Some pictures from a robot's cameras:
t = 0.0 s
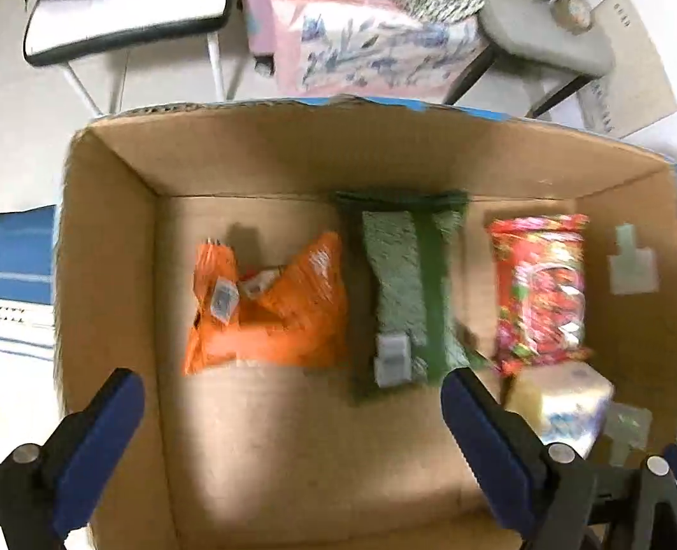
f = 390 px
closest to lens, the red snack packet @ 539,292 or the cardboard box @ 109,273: The cardboard box
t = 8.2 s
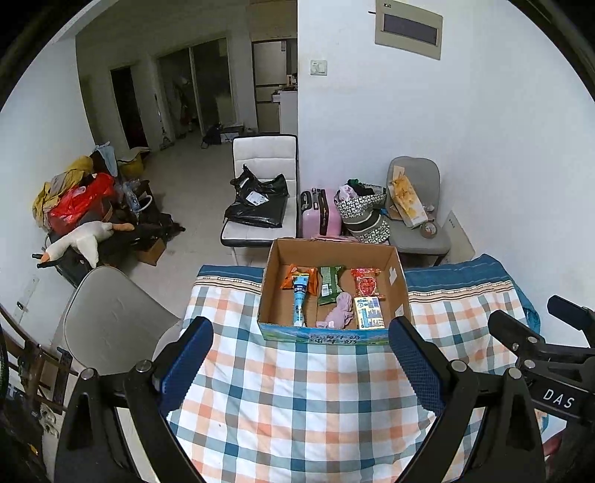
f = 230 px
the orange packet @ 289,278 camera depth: 60 cm
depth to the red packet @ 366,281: 61 cm
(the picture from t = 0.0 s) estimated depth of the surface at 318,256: 20 cm
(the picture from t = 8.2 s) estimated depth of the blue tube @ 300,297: 56 cm
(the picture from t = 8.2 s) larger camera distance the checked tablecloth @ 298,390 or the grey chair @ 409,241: The grey chair
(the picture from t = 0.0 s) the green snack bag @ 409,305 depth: 21 cm
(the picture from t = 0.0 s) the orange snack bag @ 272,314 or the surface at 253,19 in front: The orange snack bag @ 272,314
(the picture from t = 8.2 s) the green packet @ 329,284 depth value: 59 cm
